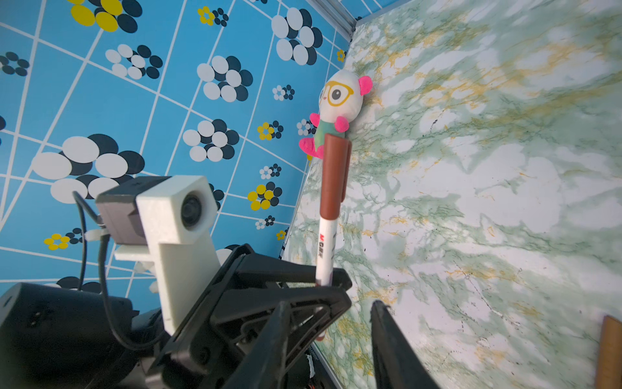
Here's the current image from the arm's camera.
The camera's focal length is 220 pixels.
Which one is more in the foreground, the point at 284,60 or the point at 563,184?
the point at 563,184
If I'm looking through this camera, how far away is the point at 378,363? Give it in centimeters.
7.9 cm
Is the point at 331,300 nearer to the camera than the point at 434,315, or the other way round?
the point at 331,300
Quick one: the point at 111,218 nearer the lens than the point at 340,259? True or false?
true
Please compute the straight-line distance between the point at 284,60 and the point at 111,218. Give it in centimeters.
57.5 cm
